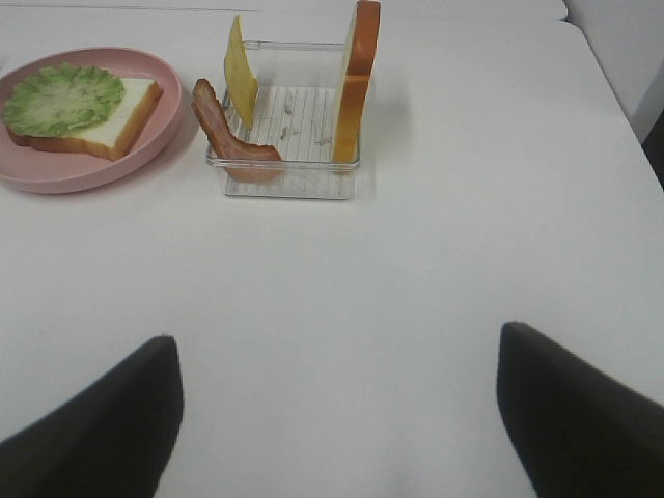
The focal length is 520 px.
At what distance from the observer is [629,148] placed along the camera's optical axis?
1.702ft

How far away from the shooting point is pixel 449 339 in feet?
1.261

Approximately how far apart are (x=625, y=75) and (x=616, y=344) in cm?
32.8

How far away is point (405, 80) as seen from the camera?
591mm

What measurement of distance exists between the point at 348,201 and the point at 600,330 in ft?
0.744

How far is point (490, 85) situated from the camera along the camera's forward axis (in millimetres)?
585

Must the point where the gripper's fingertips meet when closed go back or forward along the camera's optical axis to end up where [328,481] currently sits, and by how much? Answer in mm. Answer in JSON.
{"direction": "forward", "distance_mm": 203}

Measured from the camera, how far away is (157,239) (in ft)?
1.463

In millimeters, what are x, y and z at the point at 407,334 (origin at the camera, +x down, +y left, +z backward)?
(78, -56, -387)

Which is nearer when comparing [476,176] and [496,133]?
[476,176]

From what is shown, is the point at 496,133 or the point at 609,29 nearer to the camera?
the point at 496,133

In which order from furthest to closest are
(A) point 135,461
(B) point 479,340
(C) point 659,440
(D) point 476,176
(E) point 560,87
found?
(E) point 560,87 > (D) point 476,176 > (B) point 479,340 > (A) point 135,461 > (C) point 659,440

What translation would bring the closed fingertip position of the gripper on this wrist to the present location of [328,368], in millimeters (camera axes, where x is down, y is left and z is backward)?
(67, 3, -250)

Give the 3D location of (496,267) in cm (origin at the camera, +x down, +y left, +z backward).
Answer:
(3.0, -13.5, -42.7)

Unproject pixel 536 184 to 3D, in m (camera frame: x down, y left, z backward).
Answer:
(-0.043, -0.191, -0.487)

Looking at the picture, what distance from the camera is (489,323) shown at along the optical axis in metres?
0.394

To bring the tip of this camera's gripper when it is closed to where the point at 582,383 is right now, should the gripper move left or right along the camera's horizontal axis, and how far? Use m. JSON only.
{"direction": "right", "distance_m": 0.042}

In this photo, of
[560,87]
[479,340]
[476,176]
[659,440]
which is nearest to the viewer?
[659,440]

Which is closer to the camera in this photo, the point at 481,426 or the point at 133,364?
the point at 133,364

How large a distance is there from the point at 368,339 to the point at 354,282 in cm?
5.2

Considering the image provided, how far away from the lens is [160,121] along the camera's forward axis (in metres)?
0.534

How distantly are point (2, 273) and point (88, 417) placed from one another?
41.1cm

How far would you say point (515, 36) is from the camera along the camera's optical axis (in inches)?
25.42

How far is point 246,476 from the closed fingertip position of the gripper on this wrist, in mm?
244

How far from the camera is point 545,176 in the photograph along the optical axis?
49.3 cm

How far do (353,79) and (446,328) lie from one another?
20.9cm

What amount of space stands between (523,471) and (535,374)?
0.270 m
